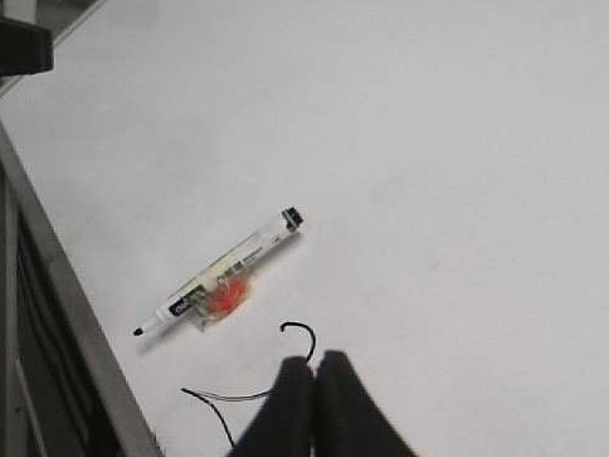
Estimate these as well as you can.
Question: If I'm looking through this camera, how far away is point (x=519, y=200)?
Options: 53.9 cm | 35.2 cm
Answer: 35.2 cm

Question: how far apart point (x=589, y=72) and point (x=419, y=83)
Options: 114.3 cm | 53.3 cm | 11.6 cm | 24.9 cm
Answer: 11.6 cm

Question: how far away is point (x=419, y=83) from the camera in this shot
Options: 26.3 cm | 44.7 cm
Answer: 44.7 cm

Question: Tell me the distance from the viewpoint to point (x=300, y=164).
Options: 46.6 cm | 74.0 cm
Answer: 46.6 cm

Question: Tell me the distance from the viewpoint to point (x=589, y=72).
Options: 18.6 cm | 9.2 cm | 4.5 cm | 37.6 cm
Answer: 37.6 cm

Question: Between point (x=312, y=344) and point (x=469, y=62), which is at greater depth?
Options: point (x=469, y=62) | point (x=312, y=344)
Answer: point (x=469, y=62)

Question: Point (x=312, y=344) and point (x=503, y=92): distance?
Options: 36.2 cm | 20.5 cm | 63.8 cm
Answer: 20.5 cm

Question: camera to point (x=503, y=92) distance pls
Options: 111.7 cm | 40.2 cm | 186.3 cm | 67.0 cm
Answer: 40.2 cm

